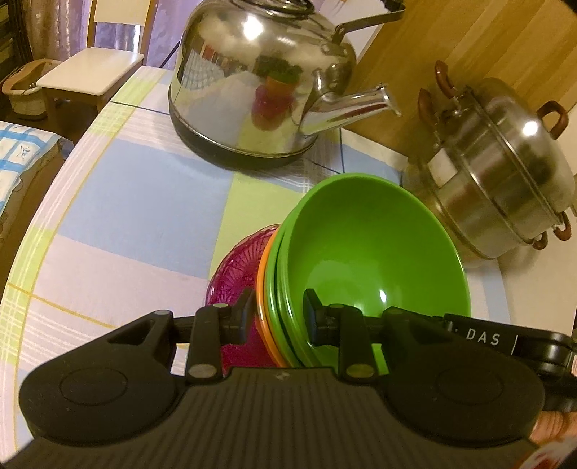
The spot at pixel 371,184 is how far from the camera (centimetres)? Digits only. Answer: 17.3
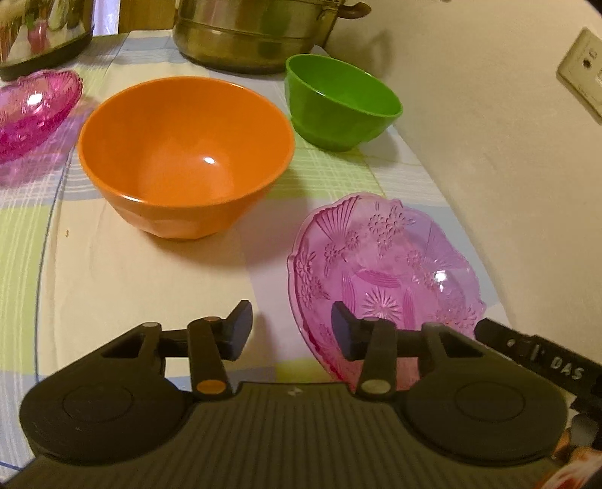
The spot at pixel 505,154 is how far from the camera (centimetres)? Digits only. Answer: 26.1
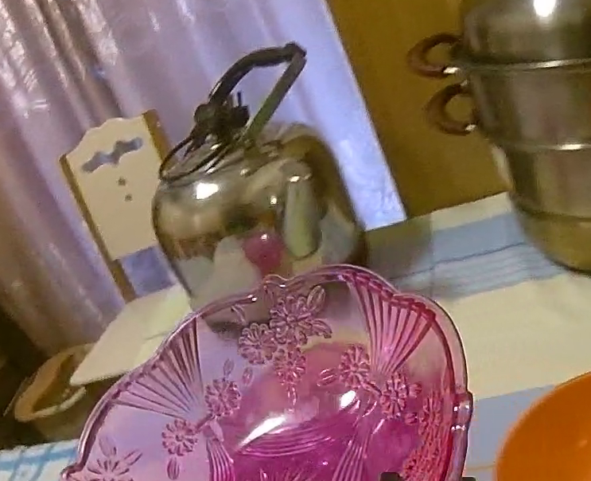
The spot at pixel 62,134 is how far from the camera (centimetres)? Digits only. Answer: 172.7
